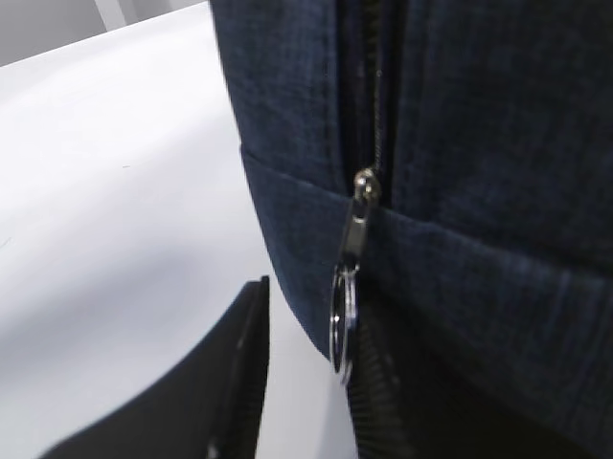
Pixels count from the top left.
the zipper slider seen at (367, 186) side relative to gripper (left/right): right
